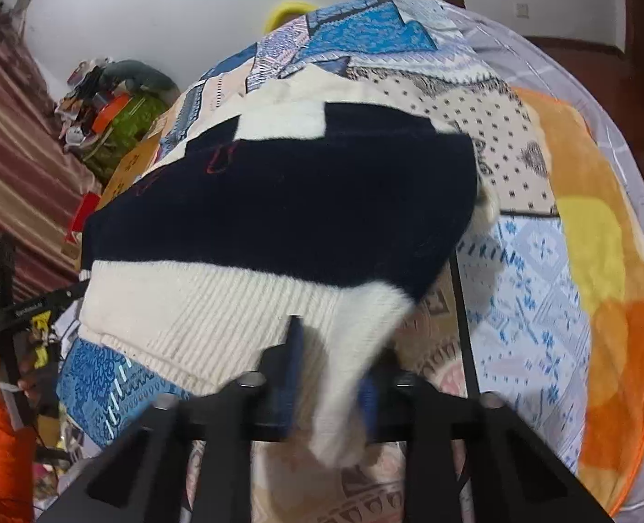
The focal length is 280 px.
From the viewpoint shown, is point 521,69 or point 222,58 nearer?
point 521,69

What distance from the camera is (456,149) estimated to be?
12.9 cm

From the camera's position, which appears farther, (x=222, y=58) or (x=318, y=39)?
(x=222, y=58)

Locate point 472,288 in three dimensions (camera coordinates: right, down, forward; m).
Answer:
(0.102, 0.019, 0.172)

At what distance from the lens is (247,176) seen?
0.535 ft

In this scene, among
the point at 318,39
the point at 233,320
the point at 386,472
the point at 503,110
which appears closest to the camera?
the point at 386,472

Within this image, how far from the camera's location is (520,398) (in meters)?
0.112

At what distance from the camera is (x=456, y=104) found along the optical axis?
266 mm

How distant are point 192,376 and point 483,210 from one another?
0.182m

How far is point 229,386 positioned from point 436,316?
11.9cm

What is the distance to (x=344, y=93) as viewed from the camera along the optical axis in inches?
10.54

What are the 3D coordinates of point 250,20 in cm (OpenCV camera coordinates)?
(-38.4, -127.3, 105.8)

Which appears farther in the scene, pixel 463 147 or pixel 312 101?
pixel 312 101

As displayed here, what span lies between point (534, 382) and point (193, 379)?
0.595 ft

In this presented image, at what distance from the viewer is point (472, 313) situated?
158 millimetres

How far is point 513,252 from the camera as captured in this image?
0.195 meters

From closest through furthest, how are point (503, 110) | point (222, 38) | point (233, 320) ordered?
point (233, 320) < point (503, 110) < point (222, 38)

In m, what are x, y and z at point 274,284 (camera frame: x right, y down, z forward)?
(-0.023, 0.011, 0.134)

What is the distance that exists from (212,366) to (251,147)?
0.137 m

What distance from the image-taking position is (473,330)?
0.490ft

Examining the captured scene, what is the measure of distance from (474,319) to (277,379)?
0.436ft

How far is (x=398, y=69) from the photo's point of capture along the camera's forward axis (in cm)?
29.8

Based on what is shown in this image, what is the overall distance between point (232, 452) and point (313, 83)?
0.337m
